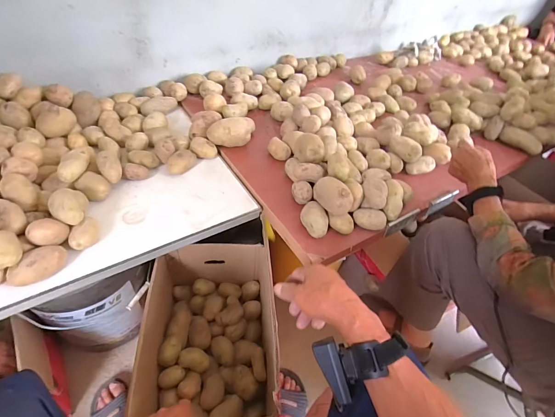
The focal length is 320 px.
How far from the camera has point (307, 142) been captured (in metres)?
0.719

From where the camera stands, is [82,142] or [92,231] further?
[82,142]

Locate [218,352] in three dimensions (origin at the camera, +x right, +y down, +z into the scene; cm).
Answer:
(-15.3, 36.6, 80.0)

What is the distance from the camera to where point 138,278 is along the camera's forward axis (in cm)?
76.5

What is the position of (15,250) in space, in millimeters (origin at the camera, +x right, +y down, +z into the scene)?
(-430, 69, 503)

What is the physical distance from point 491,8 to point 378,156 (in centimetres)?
143.5

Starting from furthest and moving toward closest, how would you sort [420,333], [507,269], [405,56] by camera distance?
[405,56]
[420,333]
[507,269]

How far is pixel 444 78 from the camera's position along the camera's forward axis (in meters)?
1.249

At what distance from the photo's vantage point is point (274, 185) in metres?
0.750

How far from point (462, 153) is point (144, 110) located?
82.5cm

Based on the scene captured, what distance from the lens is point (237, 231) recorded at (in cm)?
113.9

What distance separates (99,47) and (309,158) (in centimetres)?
65.7

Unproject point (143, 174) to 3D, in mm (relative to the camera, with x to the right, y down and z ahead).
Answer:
(-311, -78, 718)

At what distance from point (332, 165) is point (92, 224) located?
19.66 inches

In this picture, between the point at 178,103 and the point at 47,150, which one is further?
the point at 178,103

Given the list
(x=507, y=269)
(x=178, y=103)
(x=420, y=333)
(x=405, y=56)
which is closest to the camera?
(x=507, y=269)

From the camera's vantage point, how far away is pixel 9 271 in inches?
20.42

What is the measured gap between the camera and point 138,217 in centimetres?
66.7

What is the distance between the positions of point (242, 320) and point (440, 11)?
1.566 m

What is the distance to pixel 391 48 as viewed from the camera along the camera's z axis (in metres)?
1.417

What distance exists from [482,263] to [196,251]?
0.645 metres

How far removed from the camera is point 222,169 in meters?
0.785

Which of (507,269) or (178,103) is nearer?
(507,269)
